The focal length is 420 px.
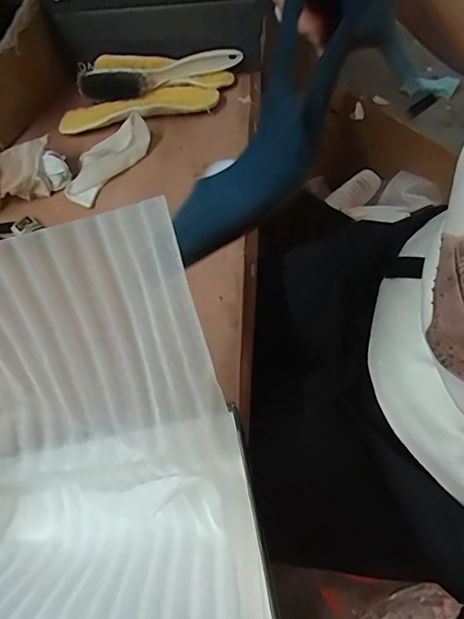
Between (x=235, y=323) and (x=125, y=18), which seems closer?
(x=235, y=323)

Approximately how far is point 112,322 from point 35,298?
1.70 inches

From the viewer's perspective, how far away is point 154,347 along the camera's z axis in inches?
9.44

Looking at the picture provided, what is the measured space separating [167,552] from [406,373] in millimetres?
238

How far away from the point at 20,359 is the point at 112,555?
13.4 cm

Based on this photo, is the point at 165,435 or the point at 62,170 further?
the point at 62,170

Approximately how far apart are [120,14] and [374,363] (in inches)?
22.44

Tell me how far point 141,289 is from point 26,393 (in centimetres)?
10.3

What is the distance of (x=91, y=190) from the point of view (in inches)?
20.43

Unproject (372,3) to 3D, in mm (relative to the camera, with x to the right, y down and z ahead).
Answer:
(83, -181, 250)

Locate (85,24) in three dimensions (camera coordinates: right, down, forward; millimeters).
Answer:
(-205, -398, 589)

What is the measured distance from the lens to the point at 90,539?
0.285m

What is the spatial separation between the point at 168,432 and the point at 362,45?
0.260m

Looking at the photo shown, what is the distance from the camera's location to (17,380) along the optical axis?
25.6cm

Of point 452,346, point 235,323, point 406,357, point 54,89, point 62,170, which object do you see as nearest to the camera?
point 452,346

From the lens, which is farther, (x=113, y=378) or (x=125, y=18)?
(x=125, y=18)

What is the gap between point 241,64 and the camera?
23.97 inches

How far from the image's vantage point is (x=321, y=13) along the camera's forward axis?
26.6 cm

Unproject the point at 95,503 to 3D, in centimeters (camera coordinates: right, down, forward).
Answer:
(-9.7, 13.8, 30.0)

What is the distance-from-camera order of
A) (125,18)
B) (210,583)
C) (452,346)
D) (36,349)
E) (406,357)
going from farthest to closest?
(125,18) → (406,357) → (452,346) → (36,349) → (210,583)

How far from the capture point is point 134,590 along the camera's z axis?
0.766 feet

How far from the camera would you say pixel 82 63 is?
64.1 centimetres

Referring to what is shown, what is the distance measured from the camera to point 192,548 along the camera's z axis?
9.73 inches
